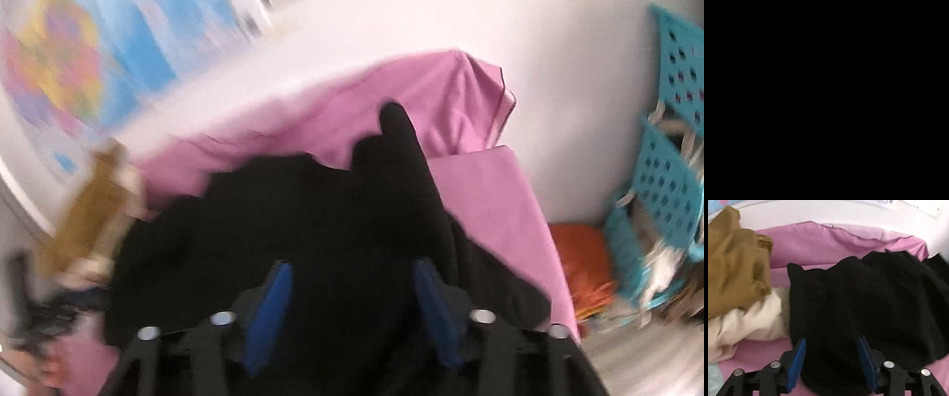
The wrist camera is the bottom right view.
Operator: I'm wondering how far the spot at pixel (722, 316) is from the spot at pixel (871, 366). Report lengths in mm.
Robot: Roughly 132 millimeters
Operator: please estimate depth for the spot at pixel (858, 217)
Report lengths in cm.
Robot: Roughly 30.7 centimeters
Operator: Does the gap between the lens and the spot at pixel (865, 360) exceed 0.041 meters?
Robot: Yep
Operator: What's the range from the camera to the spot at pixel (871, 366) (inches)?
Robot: Roughly 2.8 inches
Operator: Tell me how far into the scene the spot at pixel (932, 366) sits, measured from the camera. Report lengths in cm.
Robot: Roughly 11.6 centimeters
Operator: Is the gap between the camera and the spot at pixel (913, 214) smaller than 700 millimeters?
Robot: Yep
